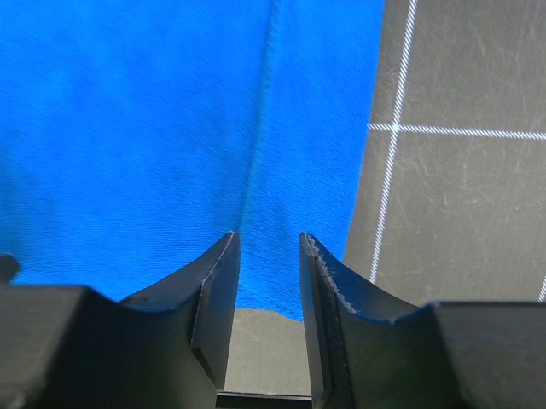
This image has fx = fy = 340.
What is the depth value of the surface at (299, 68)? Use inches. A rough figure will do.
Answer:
7 in.
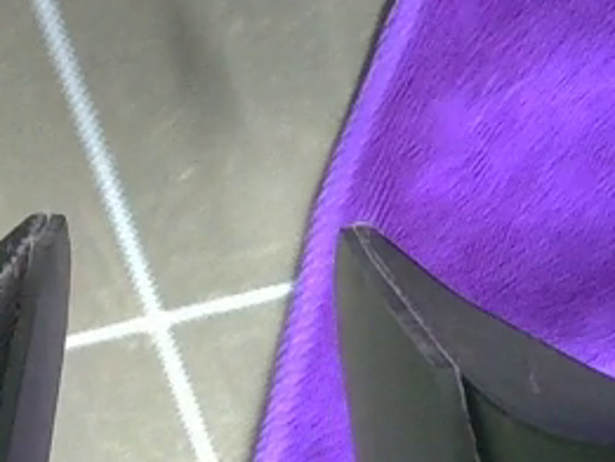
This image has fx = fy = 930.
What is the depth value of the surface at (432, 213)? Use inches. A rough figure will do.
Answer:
8 in.
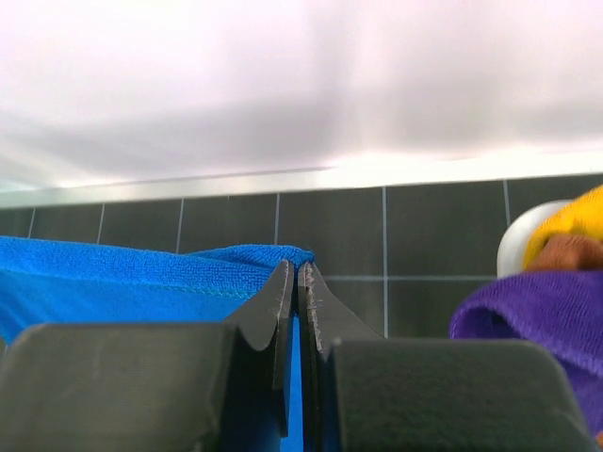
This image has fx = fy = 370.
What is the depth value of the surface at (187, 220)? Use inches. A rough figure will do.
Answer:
15 in.
